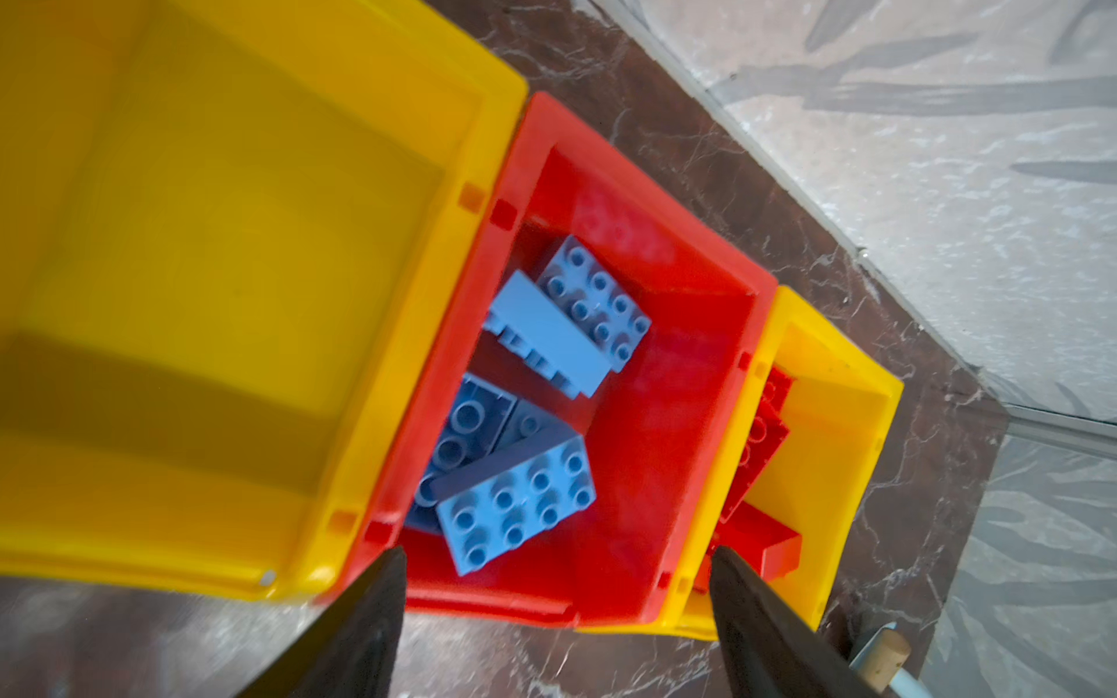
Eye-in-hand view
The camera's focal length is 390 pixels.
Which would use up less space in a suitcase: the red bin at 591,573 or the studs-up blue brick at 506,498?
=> the studs-up blue brick
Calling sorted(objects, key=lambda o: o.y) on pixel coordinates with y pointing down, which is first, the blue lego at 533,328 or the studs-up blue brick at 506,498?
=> the blue lego
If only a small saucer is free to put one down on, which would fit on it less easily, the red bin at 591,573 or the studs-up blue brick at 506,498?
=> the red bin
